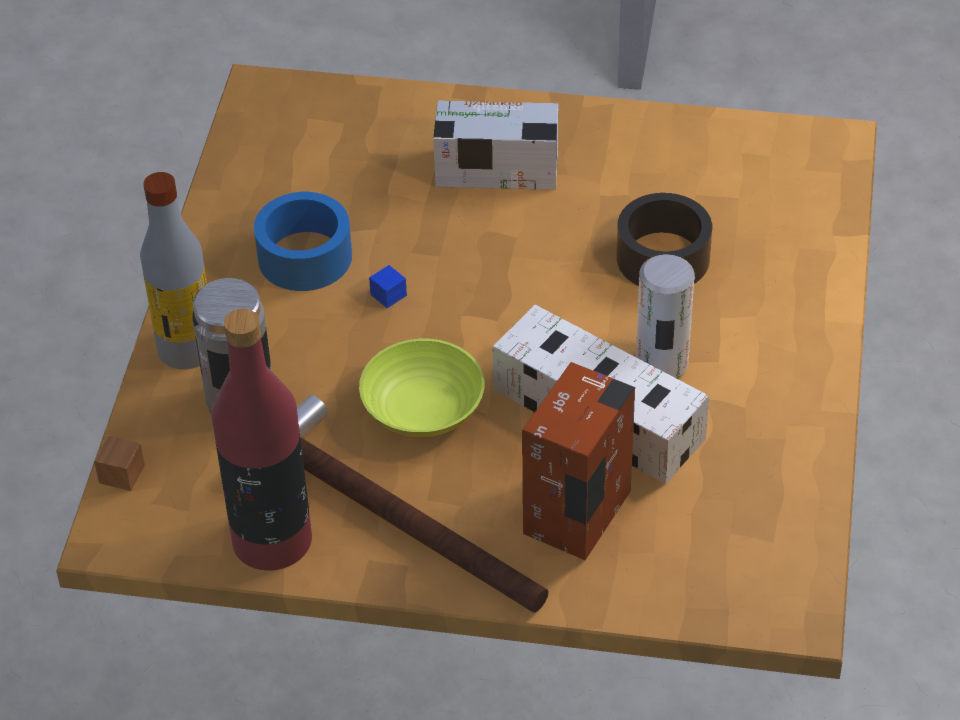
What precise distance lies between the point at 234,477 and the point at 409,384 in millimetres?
295

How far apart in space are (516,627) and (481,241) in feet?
1.633

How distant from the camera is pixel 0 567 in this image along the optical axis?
3.346 metres

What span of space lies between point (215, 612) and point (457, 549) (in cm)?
119.1

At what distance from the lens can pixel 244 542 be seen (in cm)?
215.7

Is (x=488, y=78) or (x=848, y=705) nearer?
(x=848, y=705)

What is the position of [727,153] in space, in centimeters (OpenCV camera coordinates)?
(27.2, -22.7, 255.1)

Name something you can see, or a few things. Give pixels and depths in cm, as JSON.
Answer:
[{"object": "box", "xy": [577, 460], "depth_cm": 207.8}, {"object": "hammer", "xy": [412, 517], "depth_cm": 218.6}]

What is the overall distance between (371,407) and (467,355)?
110mm

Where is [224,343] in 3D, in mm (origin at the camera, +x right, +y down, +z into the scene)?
(-242, -16, 2206)

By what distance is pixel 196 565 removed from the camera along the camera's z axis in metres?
2.185

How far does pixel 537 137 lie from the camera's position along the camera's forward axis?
2468 millimetres

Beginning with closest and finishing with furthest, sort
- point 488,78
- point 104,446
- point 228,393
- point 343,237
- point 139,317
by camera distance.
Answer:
point 228,393, point 104,446, point 343,237, point 139,317, point 488,78

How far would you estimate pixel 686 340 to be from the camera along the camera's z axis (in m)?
2.295

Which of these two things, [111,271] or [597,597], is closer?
[597,597]

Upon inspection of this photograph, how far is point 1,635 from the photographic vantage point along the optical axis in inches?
128.54

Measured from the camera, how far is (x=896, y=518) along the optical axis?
3.373m

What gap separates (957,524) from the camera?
11.034 ft
